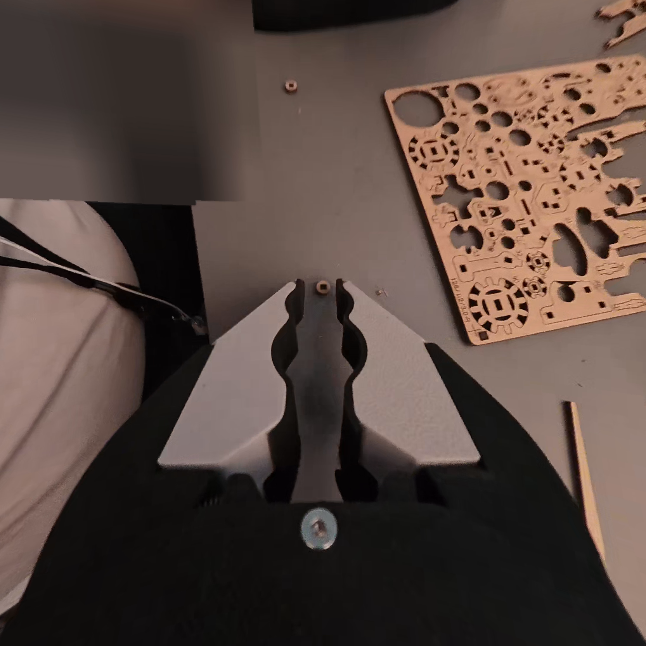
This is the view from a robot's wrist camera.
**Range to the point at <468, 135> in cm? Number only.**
18.4

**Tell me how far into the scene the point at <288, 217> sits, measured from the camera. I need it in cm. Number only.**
17.2

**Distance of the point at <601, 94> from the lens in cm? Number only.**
19.3

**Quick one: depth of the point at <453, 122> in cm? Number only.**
18.7

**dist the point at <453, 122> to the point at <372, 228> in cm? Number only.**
9.0

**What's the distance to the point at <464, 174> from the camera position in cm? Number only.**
17.7

